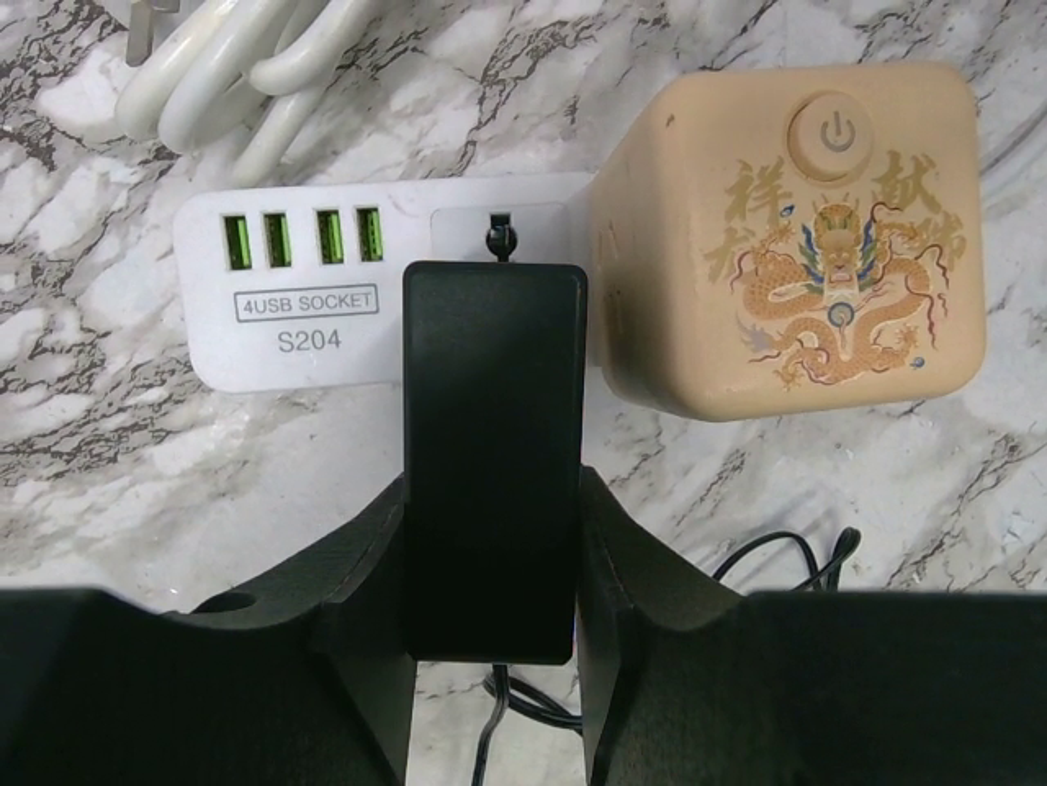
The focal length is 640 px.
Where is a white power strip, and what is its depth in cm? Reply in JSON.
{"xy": [288, 303], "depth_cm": 15.5}
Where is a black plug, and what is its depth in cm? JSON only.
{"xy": [503, 241], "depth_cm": 15.7}
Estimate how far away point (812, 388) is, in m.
0.104
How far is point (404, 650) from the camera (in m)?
0.112
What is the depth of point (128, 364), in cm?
18.3
